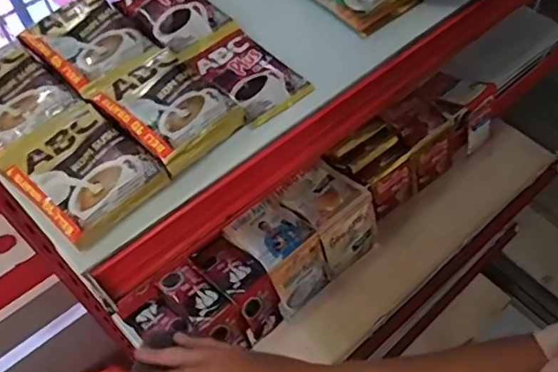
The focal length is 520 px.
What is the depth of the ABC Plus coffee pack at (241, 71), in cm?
47.7
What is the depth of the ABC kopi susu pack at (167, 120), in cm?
43.8
